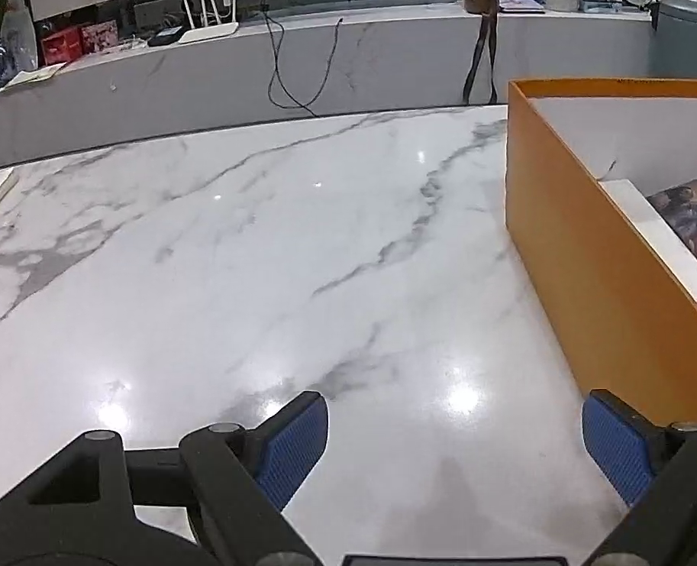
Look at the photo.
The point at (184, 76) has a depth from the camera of 176 centimeters.
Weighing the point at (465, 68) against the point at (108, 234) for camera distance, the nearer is the point at (108, 234).
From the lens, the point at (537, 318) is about 34 centimeters away.
